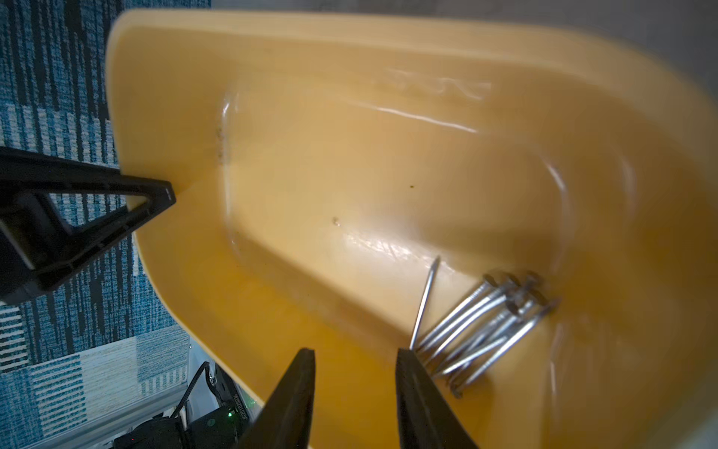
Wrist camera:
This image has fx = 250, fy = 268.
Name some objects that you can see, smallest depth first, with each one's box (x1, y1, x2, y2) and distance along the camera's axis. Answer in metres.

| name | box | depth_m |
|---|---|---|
| silver metal nail | [419, 280, 516, 352] | 0.127 |
| silver metal nail | [418, 275, 497, 348] | 0.129 |
| silver metal nail | [439, 336, 509, 375] | 0.135 |

